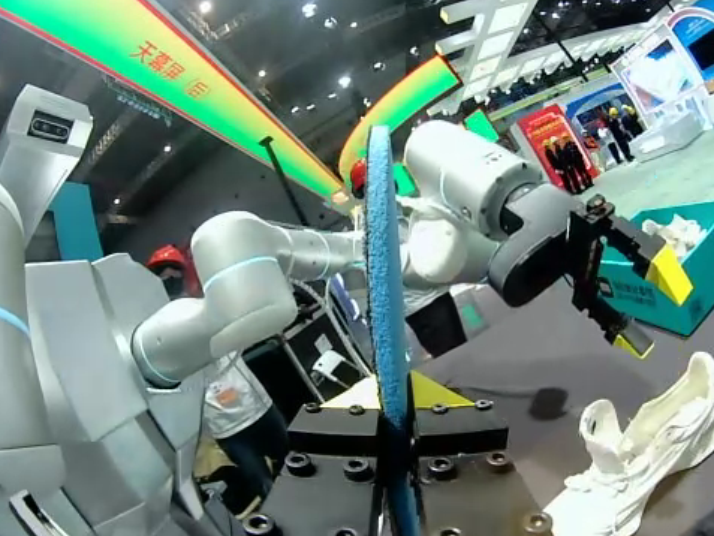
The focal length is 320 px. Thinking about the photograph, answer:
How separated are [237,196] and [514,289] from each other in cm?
761.7

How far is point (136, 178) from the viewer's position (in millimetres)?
5643

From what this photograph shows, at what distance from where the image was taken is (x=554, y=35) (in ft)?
17.35

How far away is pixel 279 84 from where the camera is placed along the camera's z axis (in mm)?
5623

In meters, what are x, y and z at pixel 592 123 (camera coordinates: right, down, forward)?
(5.499, -3.479, 5.441)

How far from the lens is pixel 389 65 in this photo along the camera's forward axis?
6051 mm

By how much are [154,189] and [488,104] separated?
883.8 cm

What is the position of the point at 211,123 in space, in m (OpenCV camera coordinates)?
(-3.074, -2.898, 5.566)

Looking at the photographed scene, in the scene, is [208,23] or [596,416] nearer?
[596,416]

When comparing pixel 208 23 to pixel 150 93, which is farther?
pixel 150 93

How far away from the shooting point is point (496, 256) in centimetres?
24.9

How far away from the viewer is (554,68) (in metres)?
6.46

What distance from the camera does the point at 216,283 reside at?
0.40 metres

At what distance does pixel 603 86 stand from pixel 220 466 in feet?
31.49

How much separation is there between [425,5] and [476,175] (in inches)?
267.48

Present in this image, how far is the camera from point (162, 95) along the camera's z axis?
4.38 meters

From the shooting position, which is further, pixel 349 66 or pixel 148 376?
pixel 349 66

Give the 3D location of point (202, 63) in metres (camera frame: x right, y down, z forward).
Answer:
(-2.856, -3.511, 4.262)

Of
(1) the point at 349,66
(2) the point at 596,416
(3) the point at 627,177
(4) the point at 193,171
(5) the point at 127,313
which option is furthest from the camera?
(4) the point at 193,171

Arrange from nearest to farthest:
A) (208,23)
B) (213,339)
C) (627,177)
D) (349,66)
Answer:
(213,339), (208,23), (627,177), (349,66)

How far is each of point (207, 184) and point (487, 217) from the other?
25.571 ft

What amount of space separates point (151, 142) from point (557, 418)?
7.12 metres

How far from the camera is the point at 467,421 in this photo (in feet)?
0.25
